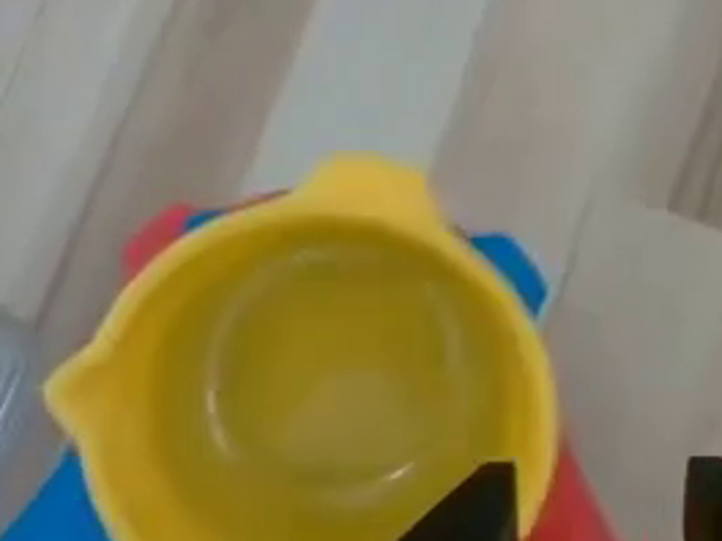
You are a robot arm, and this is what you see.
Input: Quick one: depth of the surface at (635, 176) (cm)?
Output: About 23.5 cm.
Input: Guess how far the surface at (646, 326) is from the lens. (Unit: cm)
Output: 22.5 cm from the camera.
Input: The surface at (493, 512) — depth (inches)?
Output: About 3.3 in.
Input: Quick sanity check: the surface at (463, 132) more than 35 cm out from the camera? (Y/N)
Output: N
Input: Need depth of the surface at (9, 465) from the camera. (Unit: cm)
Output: Approximately 22.8 cm.
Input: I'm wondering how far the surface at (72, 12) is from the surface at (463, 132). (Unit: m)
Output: I'd say 0.108 m.
